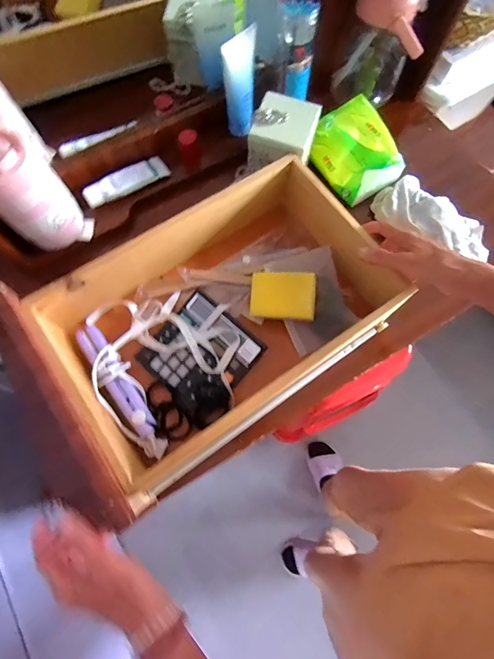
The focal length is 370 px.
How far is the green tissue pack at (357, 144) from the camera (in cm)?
58.0
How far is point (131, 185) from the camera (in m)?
0.558
